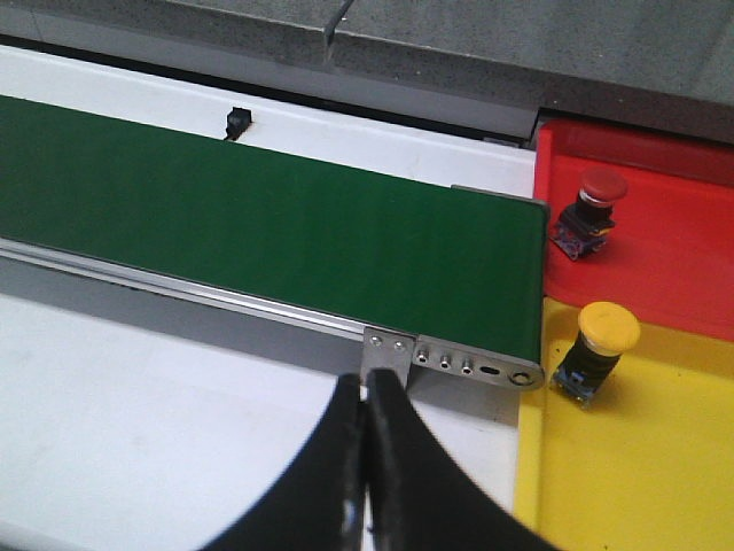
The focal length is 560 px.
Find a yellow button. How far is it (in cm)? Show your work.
Location: (610, 327)
Edges: (597, 302), (622, 352)
Apparent span = sqrt((622 - 597)**2 + (352 - 302)**2) = 56 px
Actual span ~ 3.5 cm
Distance = focal length * actual span / apparent span = 560 * 3.5 / 56 = 35.0 cm
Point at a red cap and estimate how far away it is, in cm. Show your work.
Location: (602, 184)
Edges: (582, 184), (626, 184)
Apparent span = 626 - 582 = 44 px
Actual span ~ 3.5 cm
Distance = focal length * actual span / apparent span = 560 * 3.5 / 44 = 44.5 cm
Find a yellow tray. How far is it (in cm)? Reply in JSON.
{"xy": [631, 473], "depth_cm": 36.9}
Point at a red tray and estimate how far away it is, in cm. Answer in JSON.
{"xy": [663, 264], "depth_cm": 49.8}
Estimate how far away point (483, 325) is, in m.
0.360
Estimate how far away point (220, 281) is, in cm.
37.4
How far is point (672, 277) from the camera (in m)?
0.488
